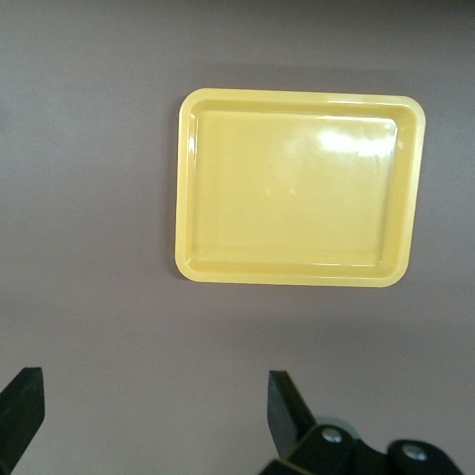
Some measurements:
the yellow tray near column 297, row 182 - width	33.4 cm
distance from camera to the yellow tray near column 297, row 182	55.2 cm
